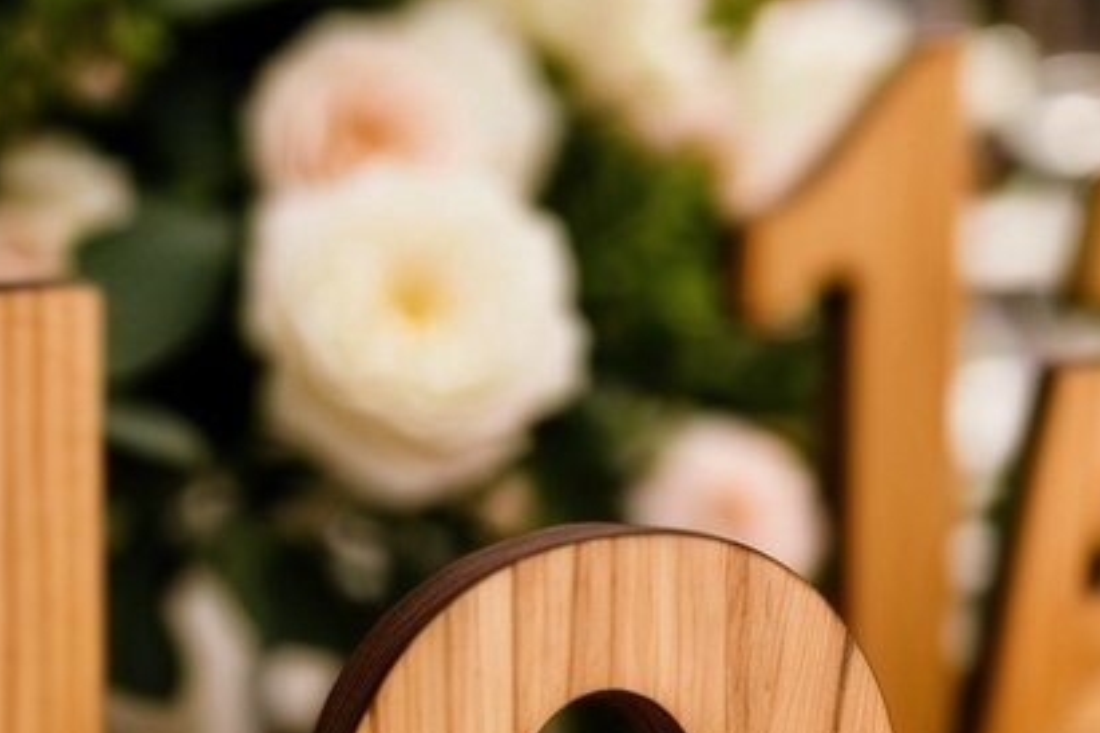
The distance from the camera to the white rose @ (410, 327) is 108.9cm.
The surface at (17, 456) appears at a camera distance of 92.4cm.
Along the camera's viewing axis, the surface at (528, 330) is 109.4cm out.
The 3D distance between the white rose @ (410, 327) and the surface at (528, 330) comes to 2.3cm.
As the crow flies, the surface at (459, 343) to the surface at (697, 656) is 29.4cm.
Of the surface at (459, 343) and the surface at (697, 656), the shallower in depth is the surface at (697, 656).
